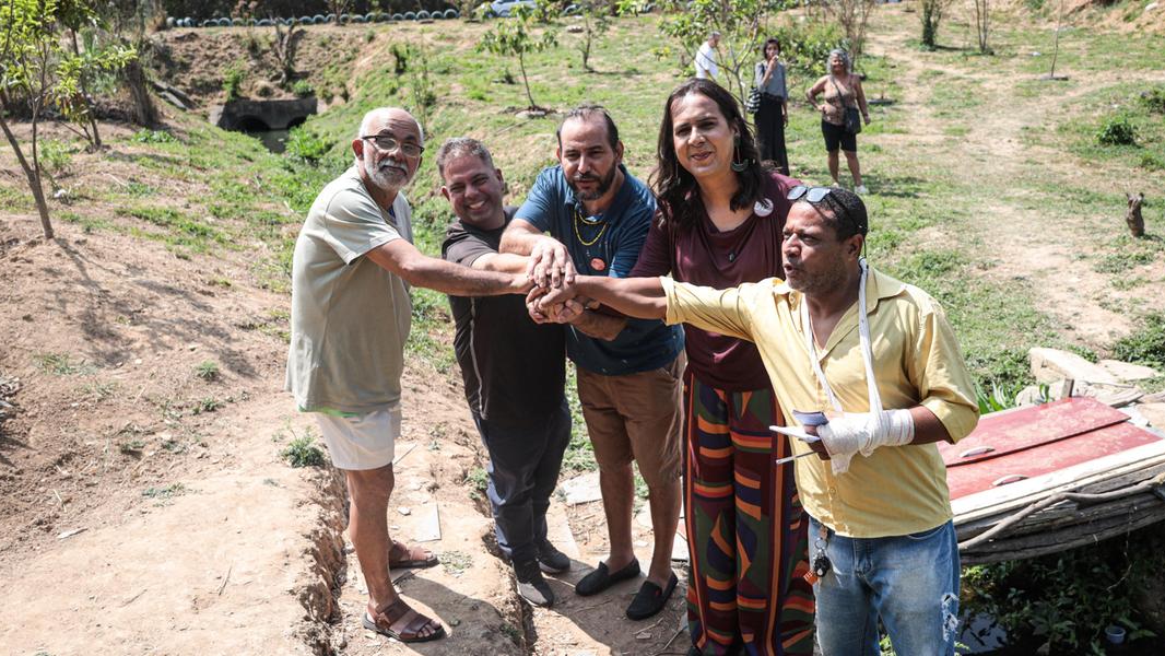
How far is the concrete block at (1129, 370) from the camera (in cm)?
598.0
